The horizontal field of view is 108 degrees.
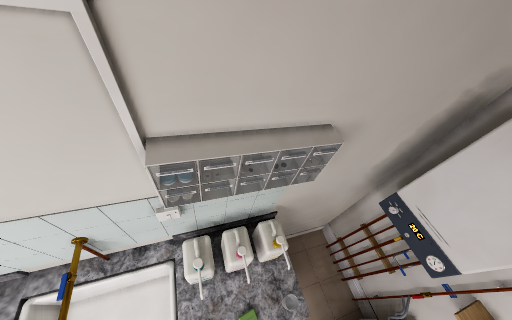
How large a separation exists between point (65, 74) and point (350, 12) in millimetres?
533

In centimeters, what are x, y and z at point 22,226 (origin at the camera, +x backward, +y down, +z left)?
(-59.6, 21.0, 73.9)

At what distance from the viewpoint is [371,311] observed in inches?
65.77

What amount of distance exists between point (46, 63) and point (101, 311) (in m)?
1.302

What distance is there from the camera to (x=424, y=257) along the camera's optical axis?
0.966 meters

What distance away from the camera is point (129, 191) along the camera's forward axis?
621 mm

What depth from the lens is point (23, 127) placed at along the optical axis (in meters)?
0.366

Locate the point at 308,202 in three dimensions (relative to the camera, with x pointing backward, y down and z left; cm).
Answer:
(-128.9, 29.1, -35.9)

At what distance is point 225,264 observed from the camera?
98.1cm

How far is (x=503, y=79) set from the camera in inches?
29.43

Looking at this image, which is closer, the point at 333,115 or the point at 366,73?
the point at 366,73

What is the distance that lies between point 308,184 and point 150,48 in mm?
907

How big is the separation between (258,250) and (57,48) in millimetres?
1069

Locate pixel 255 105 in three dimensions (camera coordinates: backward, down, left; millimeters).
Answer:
(-489, -142, 1)

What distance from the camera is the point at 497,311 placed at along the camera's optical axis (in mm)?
940

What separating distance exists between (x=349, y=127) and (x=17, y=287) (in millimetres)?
1589

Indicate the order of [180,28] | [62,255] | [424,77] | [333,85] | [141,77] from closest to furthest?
[180,28]
[141,77]
[333,85]
[424,77]
[62,255]

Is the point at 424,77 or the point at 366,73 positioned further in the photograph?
the point at 424,77

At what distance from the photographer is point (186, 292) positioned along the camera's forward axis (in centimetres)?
94.6

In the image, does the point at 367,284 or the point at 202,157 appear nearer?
the point at 202,157

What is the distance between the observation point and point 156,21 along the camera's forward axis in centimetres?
29.8

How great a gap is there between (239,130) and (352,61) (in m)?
0.338

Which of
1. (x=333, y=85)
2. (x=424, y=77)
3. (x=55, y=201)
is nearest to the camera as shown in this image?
(x=333, y=85)
